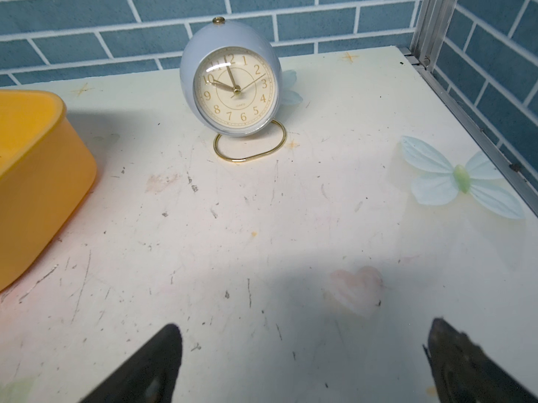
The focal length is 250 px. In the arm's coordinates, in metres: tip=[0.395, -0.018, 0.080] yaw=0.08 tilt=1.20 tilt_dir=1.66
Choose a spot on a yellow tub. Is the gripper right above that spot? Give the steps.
Yellow tub: pixel (7, 205)
Where the gripper would land: (303, 365)
Offset right in the picture ≈ -0.187 m
Offset up in the picture ≈ 0.073 m
Picture right, in the arm's axes = (cos(yaw), sin(yaw)) = (cos(0.08), sin(0.08)) = (0.997, 0.080)
Picture up, in the arm's axes = (-sin(yaw), cos(yaw)) = (-0.080, 0.997)
Move = offset right × picture right + offset up × picture up = -0.187 × (0.997, 0.080) + 0.073 × (-0.080, 0.997) = (-0.192, 0.058) m
Goal = tip + move = (0.395, -0.018) + (-0.192, 0.058) = (0.203, 0.040) m
Length of the move = √((-0.192)² + 0.058²) = 0.201 m
Lined up (within 0.02 m)? 0.201 ≥ 0.02, so no
